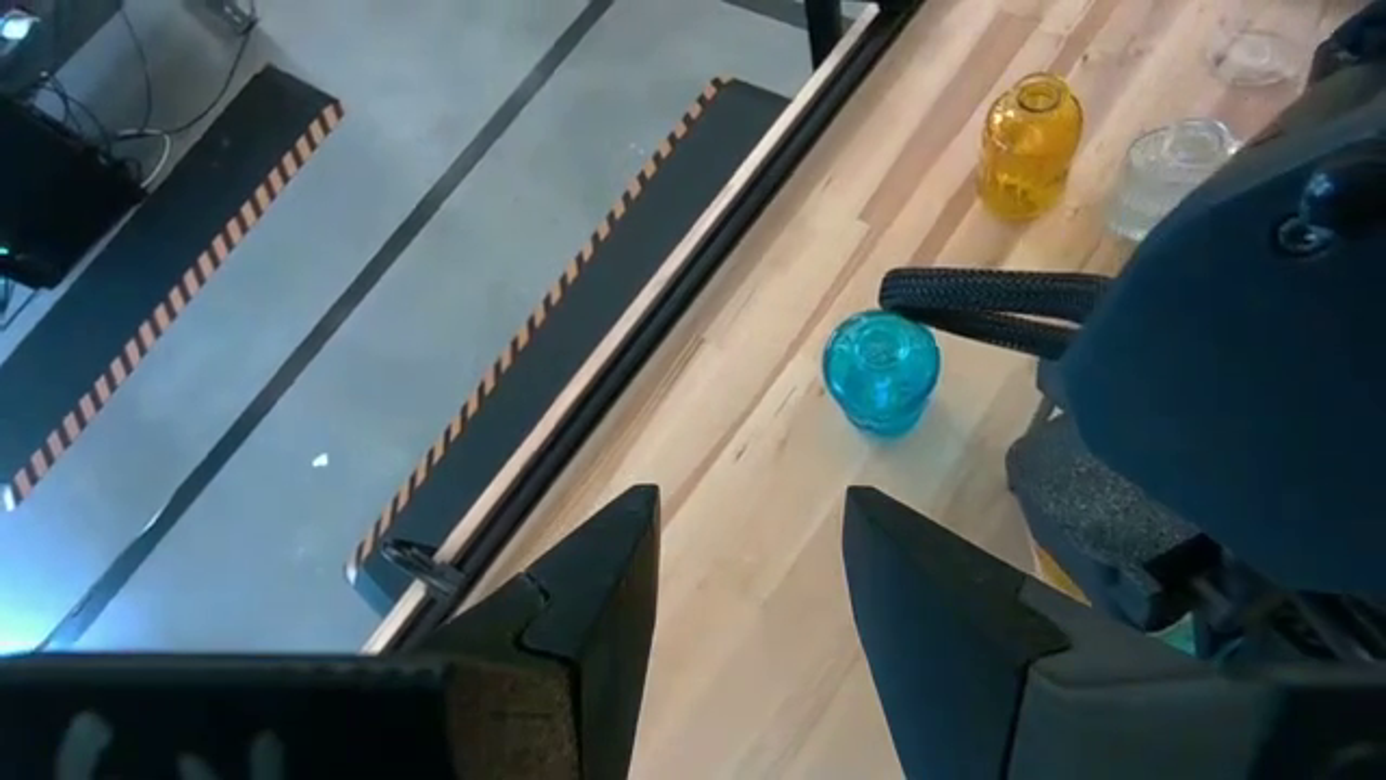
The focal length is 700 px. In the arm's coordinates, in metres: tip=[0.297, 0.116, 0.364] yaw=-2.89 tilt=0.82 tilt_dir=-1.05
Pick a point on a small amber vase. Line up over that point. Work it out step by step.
Small amber vase: at (1031, 131)
Going straight down, the gripper lands at: (883, 666)
Offset right in the image ≈ 0.132 m
Offset up in the image ≈ 0.312 m
Image right, in the arm's axes = (cos(yaw), sin(yaw)) = (cos(-2.89), sin(-2.89)) = (-0.969, -0.249)
Image up, in the arm's axes = (-sin(yaw), cos(yaw)) = (0.249, -0.969)
Move = offset right × image right + offset up × image up = 0.132 × (-0.969, -0.249) + 0.312 × (0.249, -0.969) = (-0.050, -0.335) m
New position = tip + move = (0.297, 0.116) + (-0.050, -0.335) = (0.247, -0.219) m
Length of the move = √((-0.050)² + (-0.335)²) = 0.339 m
Lined up to begin with (within 0.02 m)? 0.339 ≥ 0.02, so no
